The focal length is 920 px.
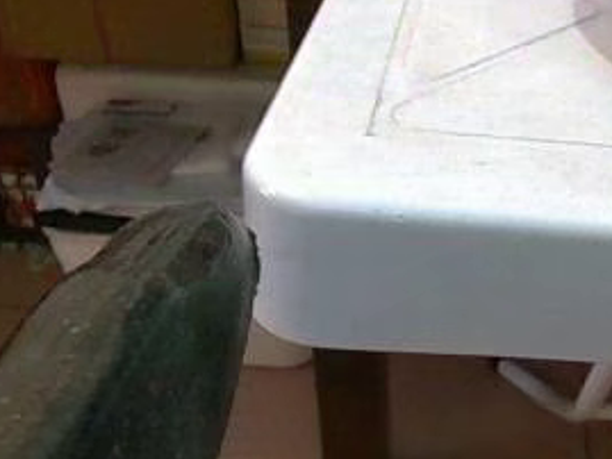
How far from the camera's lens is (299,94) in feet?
0.810

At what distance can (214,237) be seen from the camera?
0.095m

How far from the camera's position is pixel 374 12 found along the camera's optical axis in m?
0.291

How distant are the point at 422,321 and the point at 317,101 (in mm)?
69

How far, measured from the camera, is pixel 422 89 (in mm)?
246

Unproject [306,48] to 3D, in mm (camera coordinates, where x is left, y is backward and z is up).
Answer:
(-1, -270, 53)

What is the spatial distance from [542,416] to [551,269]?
93.8 cm

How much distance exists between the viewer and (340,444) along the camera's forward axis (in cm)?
94.0

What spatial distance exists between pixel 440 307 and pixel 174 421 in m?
0.130

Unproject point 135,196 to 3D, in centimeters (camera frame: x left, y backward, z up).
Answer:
(18.1, -105.3, 3.7)

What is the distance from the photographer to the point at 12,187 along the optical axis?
139.4 cm

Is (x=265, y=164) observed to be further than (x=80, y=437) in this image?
Yes

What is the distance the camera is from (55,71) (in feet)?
4.177

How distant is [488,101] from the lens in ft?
0.784

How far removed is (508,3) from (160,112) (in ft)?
3.018

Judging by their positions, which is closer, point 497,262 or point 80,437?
point 80,437

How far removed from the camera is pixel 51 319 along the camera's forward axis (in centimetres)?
7.5

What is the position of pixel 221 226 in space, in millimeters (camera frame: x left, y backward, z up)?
(8, -98, 0)

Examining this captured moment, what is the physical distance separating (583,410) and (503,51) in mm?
694
